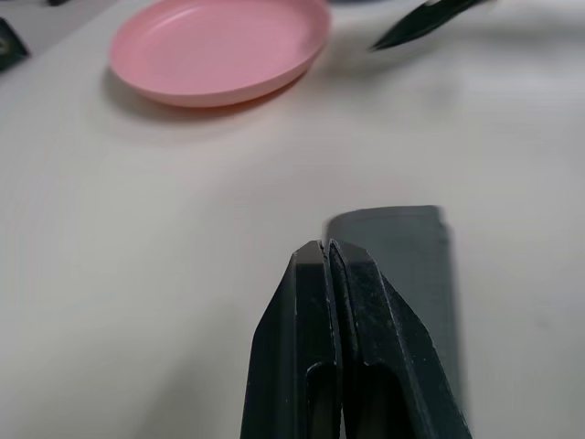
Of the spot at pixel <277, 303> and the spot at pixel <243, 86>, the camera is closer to the spot at pixel <277, 303>.
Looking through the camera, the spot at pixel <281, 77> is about 259 millimetres away.
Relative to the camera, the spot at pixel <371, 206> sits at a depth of 195 millimetres.
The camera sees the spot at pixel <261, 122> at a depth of 255 millimetres.
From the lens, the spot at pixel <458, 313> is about 156 millimetres away.
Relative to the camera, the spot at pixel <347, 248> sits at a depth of 82 millimetres.
